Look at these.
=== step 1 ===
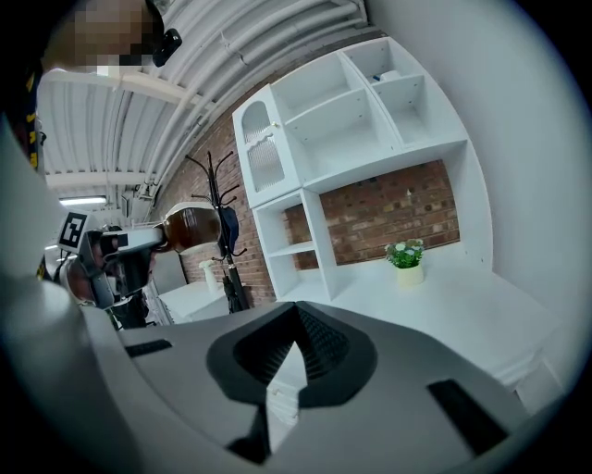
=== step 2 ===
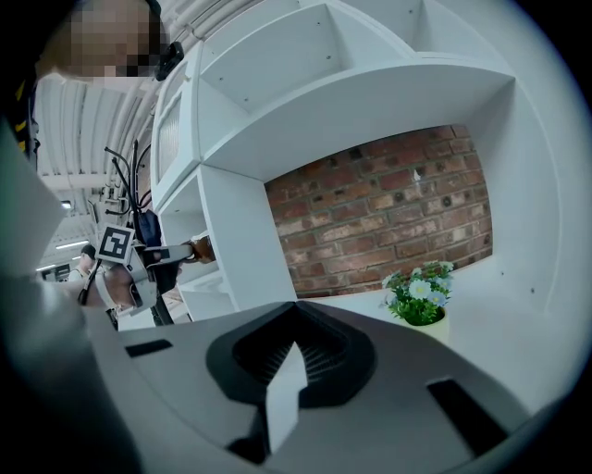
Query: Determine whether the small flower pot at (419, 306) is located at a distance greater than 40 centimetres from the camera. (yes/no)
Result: no
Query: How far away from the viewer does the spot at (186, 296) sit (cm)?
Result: 35.2 centimetres
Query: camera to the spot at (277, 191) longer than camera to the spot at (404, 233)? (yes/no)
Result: yes
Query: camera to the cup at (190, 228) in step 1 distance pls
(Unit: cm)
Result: 19.2 centimetres
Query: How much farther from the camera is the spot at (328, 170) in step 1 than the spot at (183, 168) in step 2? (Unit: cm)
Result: 49.9 centimetres
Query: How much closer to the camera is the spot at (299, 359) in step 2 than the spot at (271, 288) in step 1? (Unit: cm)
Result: 84.4 centimetres
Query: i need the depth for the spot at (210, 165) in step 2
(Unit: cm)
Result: 24.8 centimetres
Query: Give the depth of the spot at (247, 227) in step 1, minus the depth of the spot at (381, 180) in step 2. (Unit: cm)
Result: 75.8 centimetres
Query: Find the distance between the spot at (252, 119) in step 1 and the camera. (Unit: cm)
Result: 62.5 centimetres
